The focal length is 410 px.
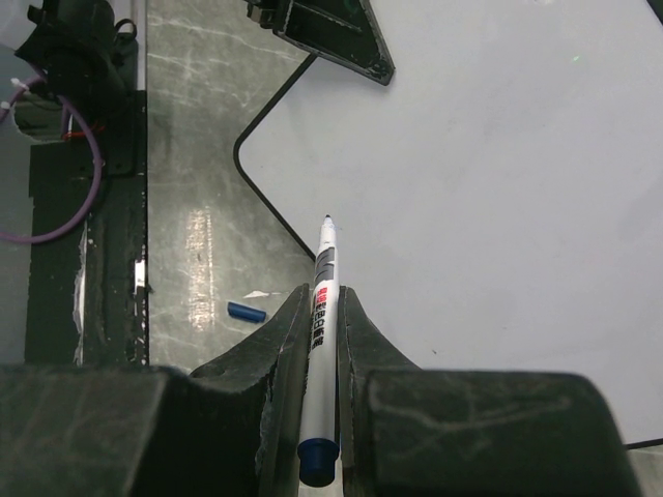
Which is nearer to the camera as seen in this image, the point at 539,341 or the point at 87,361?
the point at 539,341

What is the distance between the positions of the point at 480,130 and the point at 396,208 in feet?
0.28

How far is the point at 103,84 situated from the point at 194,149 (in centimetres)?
11.3

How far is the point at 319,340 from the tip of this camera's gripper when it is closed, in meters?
0.03

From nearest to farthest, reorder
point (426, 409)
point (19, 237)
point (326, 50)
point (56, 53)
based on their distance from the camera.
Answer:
point (426, 409) < point (326, 50) < point (56, 53) < point (19, 237)

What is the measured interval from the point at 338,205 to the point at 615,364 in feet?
0.86

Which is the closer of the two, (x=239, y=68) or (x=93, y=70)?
(x=93, y=70)

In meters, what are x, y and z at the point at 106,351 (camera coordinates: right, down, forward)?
(-0.240, 0.108, 0.416)

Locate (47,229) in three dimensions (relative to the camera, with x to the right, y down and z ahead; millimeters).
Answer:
(-321, -19, 443)

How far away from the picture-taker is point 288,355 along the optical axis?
87 mm

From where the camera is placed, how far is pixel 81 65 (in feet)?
1.24

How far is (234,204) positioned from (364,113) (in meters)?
0.22

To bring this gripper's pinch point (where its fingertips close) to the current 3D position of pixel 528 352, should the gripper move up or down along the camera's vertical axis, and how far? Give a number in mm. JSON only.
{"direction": "down", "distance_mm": 72}

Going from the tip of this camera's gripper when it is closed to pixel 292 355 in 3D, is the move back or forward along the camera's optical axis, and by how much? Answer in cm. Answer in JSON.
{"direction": "back", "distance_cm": 5.9}

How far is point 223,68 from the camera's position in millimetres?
526

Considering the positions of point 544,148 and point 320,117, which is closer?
point 544,148

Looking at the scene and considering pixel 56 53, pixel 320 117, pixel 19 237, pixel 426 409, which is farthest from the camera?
pixel 19 237

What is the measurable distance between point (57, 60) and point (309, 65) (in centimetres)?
24.6

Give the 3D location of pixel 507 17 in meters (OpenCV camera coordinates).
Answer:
(0.110, -0.151, 0.266)

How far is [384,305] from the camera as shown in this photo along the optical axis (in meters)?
0.36

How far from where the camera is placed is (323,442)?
0.306 feet

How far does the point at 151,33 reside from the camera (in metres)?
0.53

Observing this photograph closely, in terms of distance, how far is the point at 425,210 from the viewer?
32.7cm

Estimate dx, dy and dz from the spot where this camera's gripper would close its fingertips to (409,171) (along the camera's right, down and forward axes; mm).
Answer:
(60, -77, 169)

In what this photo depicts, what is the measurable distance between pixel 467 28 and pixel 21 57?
39.0cm

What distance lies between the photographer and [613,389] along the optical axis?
340 millimetres

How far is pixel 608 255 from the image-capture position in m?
0.30
